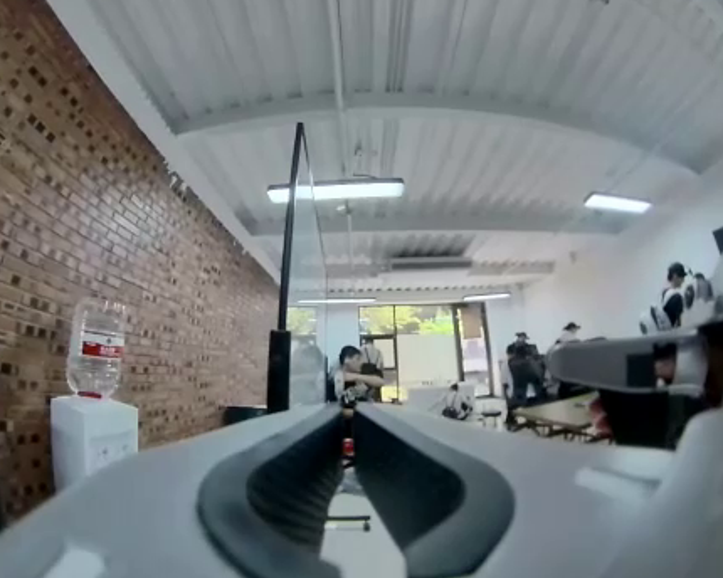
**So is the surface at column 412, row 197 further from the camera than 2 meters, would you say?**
Yes

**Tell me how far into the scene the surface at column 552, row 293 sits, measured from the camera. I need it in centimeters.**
417.6 centimeters

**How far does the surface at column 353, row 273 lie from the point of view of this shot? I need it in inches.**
151.3 inches

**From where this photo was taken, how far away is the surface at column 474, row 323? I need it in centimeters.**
484.3 centimeters

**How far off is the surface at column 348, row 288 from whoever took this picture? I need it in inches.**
177.0 inches

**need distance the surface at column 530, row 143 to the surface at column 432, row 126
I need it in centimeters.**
88.2 centimeters

